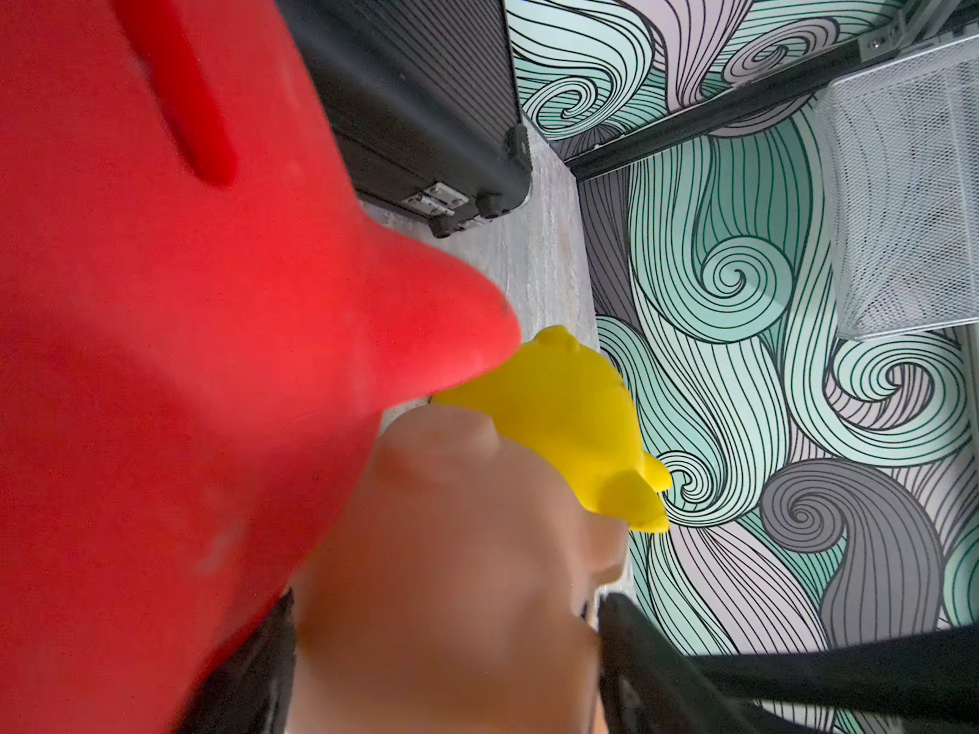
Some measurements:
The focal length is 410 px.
In 3D, how far are the fingertips from the black case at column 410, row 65 (centimetres)?
Answer: 16.8 centimetres
